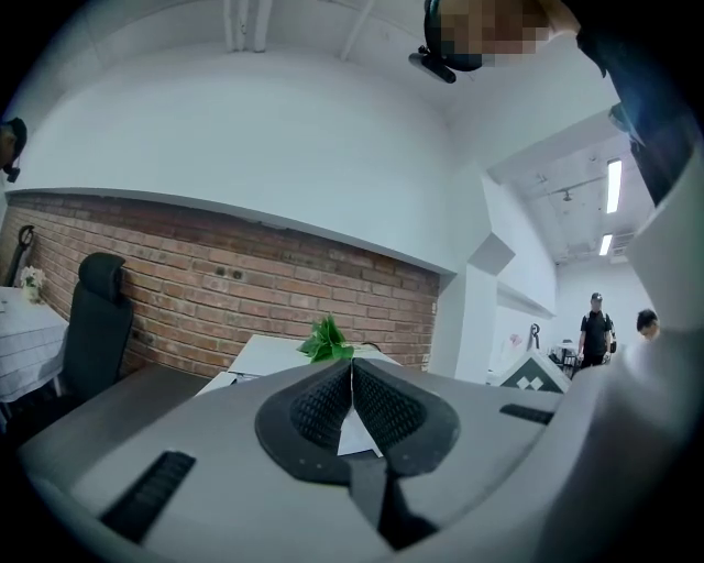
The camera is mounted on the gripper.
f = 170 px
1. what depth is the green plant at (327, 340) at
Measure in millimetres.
387 millimetres
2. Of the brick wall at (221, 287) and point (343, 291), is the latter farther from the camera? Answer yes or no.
yes
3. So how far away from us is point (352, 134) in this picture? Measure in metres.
0.684 metres
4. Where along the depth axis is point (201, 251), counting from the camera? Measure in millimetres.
525 millimetres
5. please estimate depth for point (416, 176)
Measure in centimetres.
81.7 centimetres
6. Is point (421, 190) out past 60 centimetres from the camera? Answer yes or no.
yes
